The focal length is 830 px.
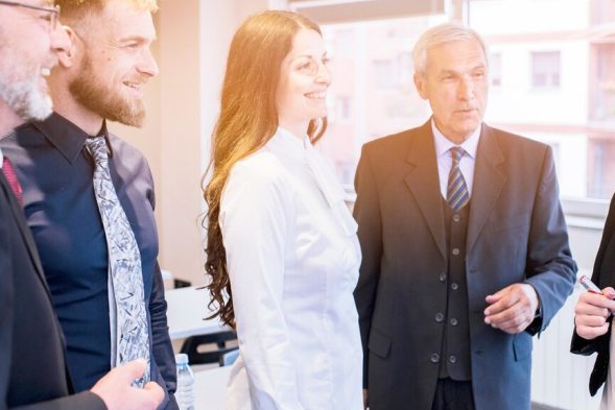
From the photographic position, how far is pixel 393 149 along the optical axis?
2.69m

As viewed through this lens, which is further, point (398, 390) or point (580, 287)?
point (580, 287)

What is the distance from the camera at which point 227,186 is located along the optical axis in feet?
6.53

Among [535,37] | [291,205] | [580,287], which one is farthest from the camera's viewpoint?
[535,37]

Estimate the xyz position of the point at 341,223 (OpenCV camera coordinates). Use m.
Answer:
(0.09, 0.05, 2.09)

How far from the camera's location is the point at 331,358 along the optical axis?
6.58ft

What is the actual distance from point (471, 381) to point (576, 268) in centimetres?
52

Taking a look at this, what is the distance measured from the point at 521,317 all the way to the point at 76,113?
1.33 m

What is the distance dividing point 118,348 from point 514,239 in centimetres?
130

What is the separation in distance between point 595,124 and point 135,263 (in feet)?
13.5

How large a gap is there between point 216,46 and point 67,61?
5.37m

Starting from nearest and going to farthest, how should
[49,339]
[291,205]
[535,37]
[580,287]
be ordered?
[49,339] → [291,205] → [580,287] → [535,37]

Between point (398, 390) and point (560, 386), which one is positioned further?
point (560, 386)

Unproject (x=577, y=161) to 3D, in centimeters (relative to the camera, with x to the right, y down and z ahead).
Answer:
(175, -28, 532)

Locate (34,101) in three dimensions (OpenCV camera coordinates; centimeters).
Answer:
(-42, -16, 132)

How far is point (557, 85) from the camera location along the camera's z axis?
5405 millimetres

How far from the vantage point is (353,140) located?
6.93m

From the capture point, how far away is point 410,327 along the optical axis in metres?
2.52

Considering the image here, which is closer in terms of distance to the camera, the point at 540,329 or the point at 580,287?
the point at 540,329

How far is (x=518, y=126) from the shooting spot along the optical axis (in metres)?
5.67

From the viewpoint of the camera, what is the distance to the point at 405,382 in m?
2.50

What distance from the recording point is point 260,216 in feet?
6.19

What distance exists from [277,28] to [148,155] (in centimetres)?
566
